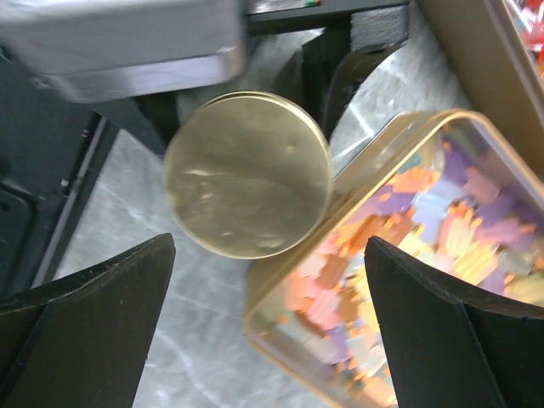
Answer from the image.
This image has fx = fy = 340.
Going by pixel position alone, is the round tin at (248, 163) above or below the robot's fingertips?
Above.
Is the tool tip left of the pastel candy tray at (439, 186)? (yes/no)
Yes.
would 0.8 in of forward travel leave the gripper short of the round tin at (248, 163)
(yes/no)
Yes.
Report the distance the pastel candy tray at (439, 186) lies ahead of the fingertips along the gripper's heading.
Approximately 7.3 cm.
